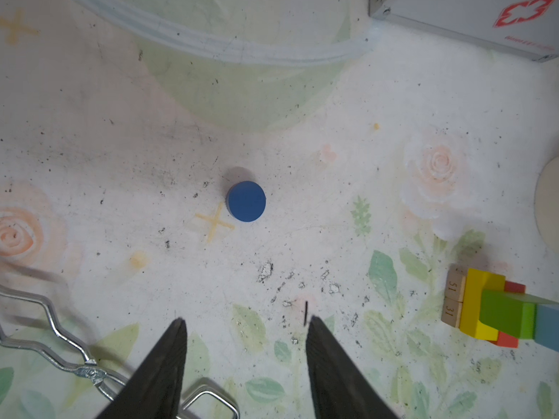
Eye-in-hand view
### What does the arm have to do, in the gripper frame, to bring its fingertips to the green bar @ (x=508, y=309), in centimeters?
The gripper should go 23.0cm to the right, 8.9cm down and 8.3cm forward.

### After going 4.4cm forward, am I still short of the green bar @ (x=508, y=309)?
yes

